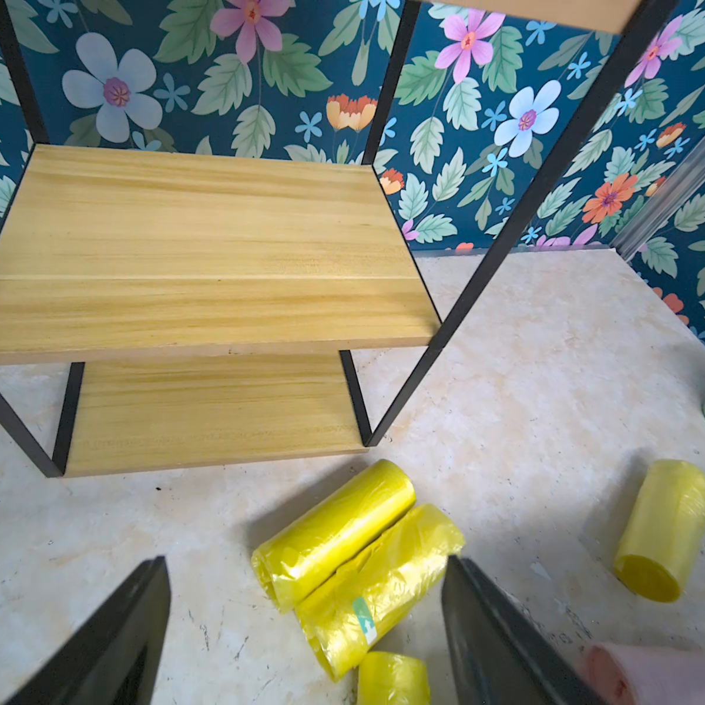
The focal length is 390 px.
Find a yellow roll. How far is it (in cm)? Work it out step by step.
Pixel: (658, 547)
Opposite edges: (641, 595), (691, 464)
Span in pixels = √((691 − 641)² + (595 − 464)²) = 140 px
Actual span ≈ 13.9 cm
Depth = focal length × actual span ÷ span in pixels = 390 × 13.9 ÷ 140 = 38.7 cm
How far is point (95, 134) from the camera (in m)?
0.405
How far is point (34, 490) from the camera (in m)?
0.335
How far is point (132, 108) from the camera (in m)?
0.398
